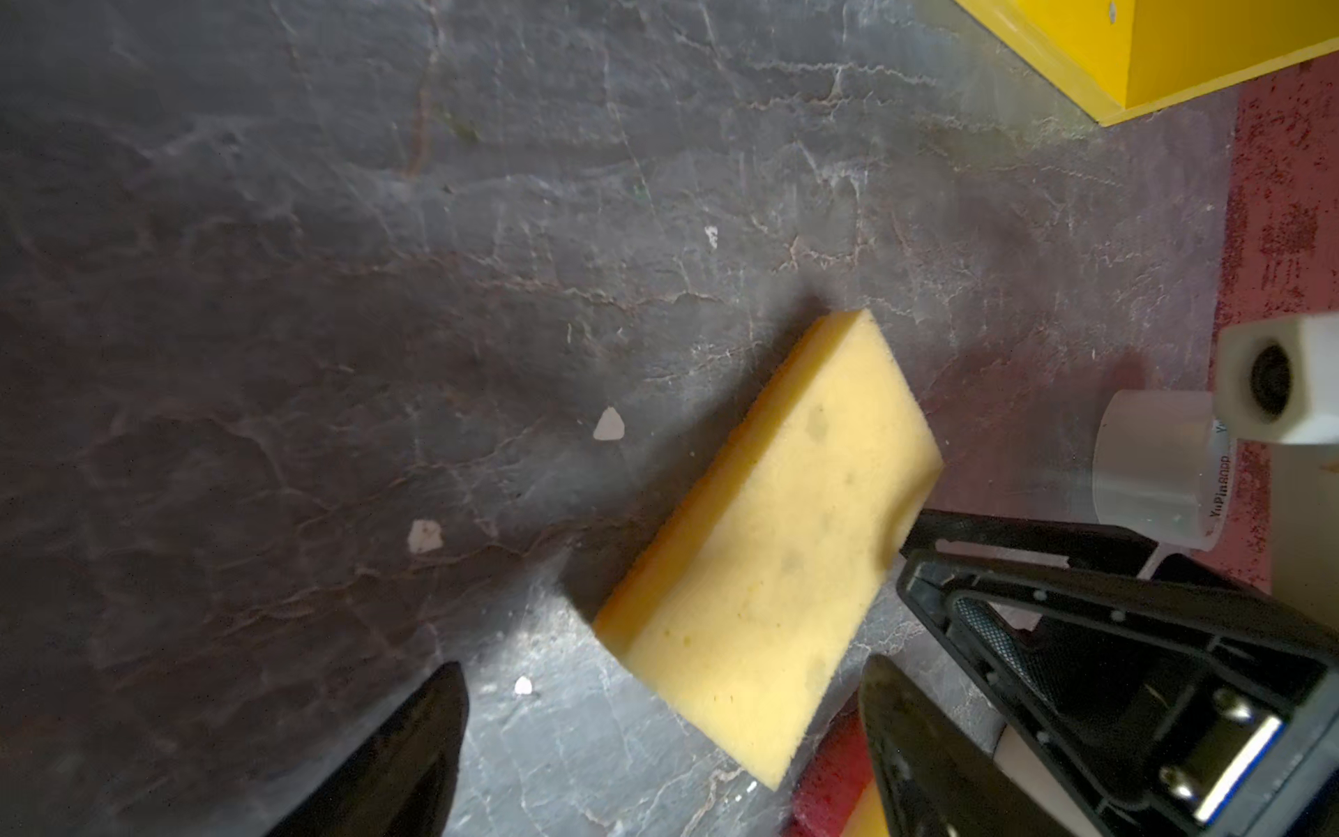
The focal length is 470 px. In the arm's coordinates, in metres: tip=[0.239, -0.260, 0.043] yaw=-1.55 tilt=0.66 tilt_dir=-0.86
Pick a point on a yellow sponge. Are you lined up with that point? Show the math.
Yellow sponge: at (732, 614)
Spot straight below the gripper: (619, 646)
Offset right in the image ≈ 0.030 m
Offset up in the image ≈ 0.001 m
Image right, in the arm's axes = (cos(yaw), sin(yaw)) = (cos(-1.55), sin(-1.55)) = (0.021, -1.000)
Image up, in the arm's axes = (-sin(yaw), cos(yaw)) = (1.000, 0.021)
Move = offset right · image right + offset up · image up = 0.030 · (0.021, -1.000) + 0.001 · (1.000, 0.021) = (0.002, -0.030) m
Target = tip + move = (0.239, -0.260) + (0.002, -0.030) = (0.241, -0.290) m
Length of the move = √(0.002² + (-0.030)²) = 0.030 m
Lined up (within 0.02 m)? 0.030 ≥ 0.02, so no
